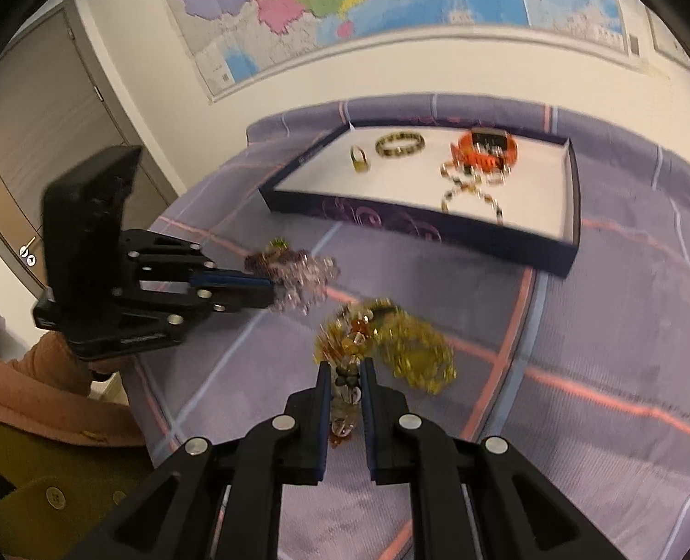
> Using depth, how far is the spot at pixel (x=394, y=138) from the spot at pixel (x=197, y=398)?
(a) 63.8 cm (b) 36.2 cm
(b) 36.2 cm
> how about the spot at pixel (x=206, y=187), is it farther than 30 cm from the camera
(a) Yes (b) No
(a) Yes
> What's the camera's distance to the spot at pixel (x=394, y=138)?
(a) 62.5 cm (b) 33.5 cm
(b) 33.5 cm
